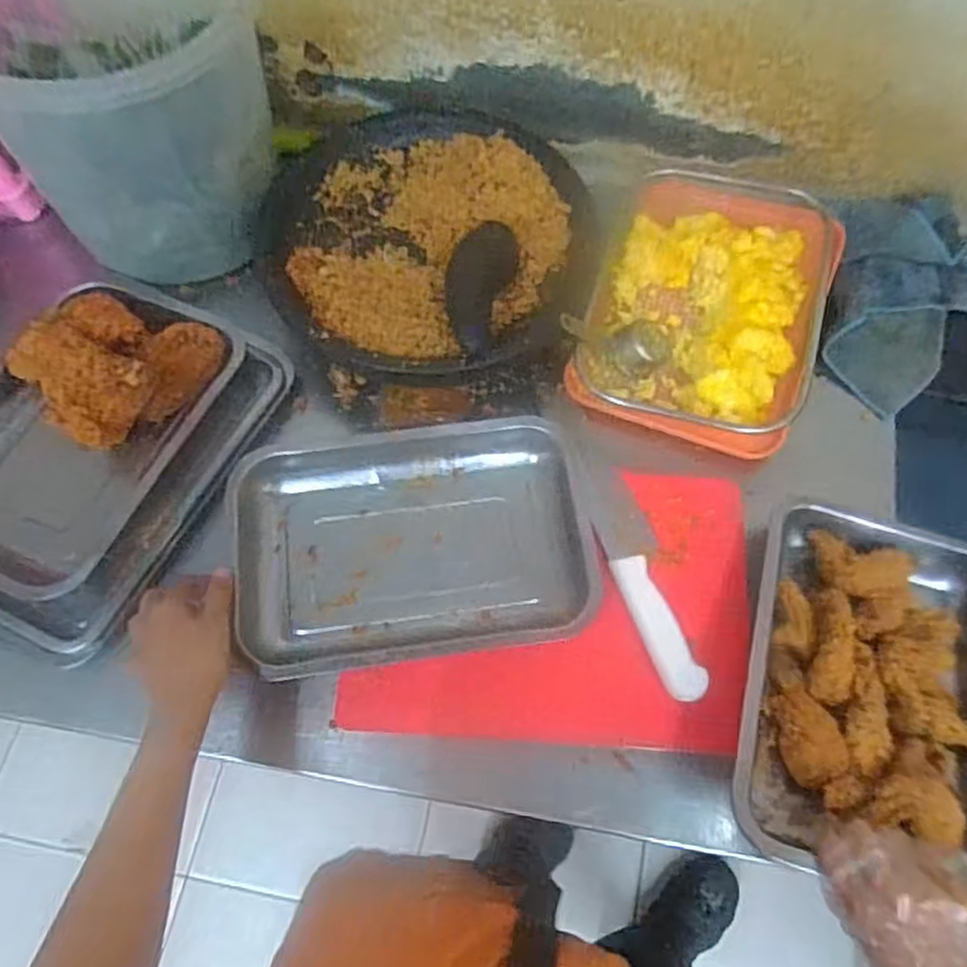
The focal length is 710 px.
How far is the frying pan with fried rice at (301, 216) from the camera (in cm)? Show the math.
Opposite edges: (255, 240), (601, 240)
Actual size ≈ 35.2 cm
Size in the image = 601 − 255 = 346 px
Depth = focal length × actual size / size in the image = 710 × 35.2 / 346 = 72.2 cm
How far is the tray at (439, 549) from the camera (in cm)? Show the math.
Opposite edges: (234, 584), (591, 530)
Actual size ≈ 31.7 cm
Size in the image = √((591 − 234)² + (584 − 530)²) = 361 px
Depth = focal length × actual size / size in the image = 710 × 31.7 / 361 = 62.3 cm
